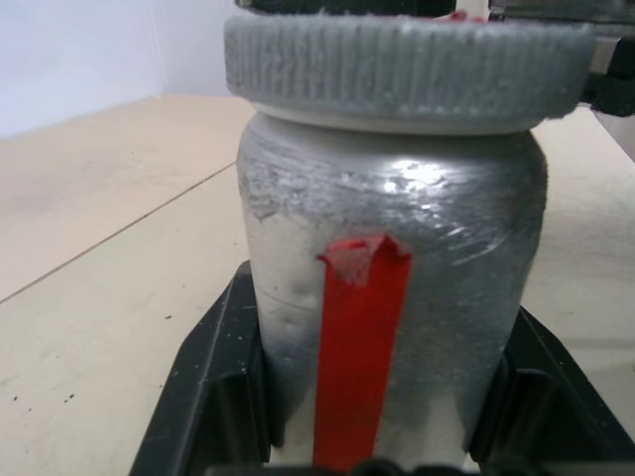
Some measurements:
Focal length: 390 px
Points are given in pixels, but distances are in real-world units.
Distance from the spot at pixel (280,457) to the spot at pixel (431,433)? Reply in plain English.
About 2.8 centimeters apart.
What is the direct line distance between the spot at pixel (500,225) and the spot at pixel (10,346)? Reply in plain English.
Close to 23.4 centimeters.
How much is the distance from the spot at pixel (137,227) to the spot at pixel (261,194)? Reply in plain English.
About 27.6 centimeters.
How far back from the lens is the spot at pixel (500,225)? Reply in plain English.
About 5.4 centimeters from the camera.
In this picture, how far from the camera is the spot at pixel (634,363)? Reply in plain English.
It's 16.4 centimeters away.
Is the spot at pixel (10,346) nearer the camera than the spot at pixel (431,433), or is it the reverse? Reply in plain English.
Pretty sure it's the spot at pixel (431,433).
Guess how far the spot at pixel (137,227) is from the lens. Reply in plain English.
Estimated at 30.0 centimeters.
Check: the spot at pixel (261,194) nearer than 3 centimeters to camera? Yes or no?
no
